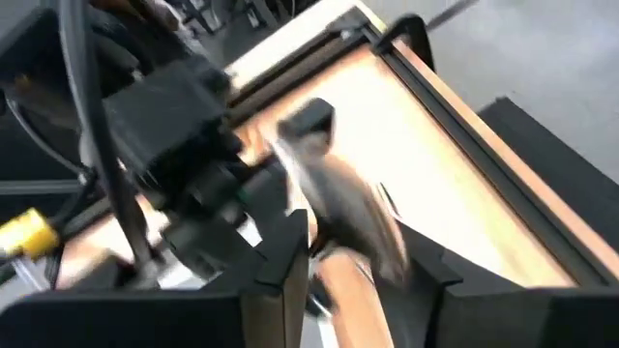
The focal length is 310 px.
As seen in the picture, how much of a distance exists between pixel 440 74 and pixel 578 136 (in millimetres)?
604

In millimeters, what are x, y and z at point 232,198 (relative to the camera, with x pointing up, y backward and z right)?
(-14, -177, -42)

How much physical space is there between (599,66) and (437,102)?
1246 mm

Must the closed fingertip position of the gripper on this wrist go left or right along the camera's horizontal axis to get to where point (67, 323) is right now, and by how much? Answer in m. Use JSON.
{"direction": "left", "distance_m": 0.037}

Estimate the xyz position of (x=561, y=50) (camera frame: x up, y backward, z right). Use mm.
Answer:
(495, -1250, 1020)

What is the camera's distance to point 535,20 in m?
1.37

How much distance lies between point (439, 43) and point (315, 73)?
4.308 ft

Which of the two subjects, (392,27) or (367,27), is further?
(367,27)

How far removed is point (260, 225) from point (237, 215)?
0.01 meters

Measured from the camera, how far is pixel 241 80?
624mm

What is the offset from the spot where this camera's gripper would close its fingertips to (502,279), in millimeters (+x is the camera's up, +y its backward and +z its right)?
(-2, 48, 28)

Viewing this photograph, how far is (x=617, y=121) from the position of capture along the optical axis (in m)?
1.04

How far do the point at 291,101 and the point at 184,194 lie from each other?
1.247 feet

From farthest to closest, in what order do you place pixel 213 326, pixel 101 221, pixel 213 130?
pixel 101 221 → pixel 213 130 → pixel 213 326

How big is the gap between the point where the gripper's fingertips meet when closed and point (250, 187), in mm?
85

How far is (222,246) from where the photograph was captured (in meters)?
0.17

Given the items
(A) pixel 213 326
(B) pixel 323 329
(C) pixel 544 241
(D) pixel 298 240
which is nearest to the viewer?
(A) pixel 213 326

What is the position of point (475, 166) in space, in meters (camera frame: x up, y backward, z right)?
(0.008, -0.325, 0.174)

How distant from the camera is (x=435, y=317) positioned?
0.06 meters

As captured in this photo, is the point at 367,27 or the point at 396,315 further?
the point at 367,27

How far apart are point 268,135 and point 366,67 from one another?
0.18 metres

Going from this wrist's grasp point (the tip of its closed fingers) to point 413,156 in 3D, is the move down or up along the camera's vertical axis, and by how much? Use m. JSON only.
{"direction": "up", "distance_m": 0.040}

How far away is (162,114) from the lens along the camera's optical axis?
0.14 m

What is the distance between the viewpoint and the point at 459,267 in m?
0.07

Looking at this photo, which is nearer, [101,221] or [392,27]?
[392,27]

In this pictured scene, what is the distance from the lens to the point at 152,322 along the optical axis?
0.03 metres

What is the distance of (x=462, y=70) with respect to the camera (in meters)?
1.42
